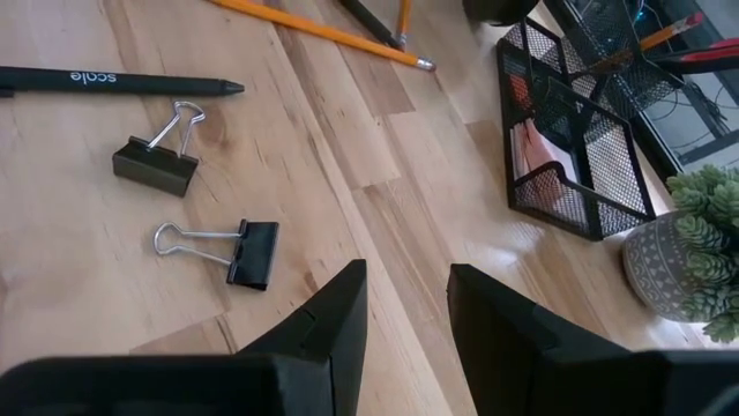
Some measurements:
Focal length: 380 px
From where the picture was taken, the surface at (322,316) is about 7 cm away.
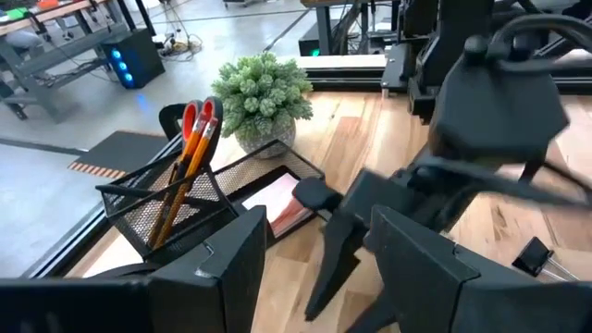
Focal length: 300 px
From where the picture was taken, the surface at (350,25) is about 202 cm away.
